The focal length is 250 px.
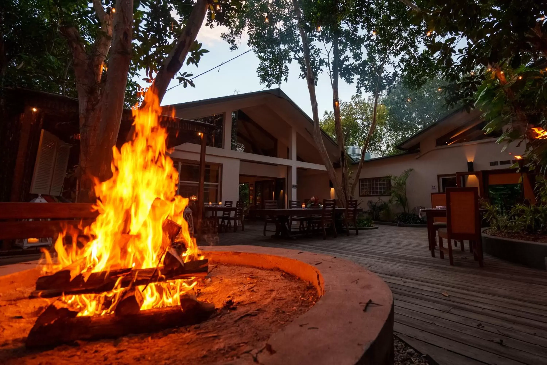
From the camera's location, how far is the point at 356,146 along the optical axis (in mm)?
22750

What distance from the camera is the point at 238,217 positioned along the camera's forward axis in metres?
9.73

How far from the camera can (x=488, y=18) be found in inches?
98.3

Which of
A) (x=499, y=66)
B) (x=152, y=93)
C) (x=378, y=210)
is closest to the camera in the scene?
(x=152, y=93)

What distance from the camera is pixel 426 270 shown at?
12.0ft

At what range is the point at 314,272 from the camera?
2.03 m

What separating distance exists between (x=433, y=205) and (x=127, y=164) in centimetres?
662

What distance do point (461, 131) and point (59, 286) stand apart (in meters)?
14.8

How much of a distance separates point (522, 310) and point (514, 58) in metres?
2.16

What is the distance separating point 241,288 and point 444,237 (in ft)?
13.8

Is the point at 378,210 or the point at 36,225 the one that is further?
the point at 378,210

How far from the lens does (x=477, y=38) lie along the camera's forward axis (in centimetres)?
226

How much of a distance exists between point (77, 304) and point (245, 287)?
1.11 metres

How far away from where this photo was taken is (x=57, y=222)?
2305 mm

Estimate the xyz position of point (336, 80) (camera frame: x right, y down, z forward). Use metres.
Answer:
(2.80, -4.57, 11.31)

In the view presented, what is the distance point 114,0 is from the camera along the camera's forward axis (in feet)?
13.5

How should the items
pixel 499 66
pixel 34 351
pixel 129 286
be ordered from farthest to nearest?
pixel 499 66 → pixel 129 286 → pixel 34 351

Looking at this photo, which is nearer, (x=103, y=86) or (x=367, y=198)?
(x=103, y=86)

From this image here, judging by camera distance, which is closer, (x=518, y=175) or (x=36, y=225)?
(x=36, y=225)

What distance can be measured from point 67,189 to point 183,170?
3831 millimetres

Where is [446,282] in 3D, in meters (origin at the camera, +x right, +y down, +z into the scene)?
(2.08, 1.21, 3.06)

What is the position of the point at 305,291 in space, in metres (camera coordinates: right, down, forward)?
(0.24, 0.83, 1.94)

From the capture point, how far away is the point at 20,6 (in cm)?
670
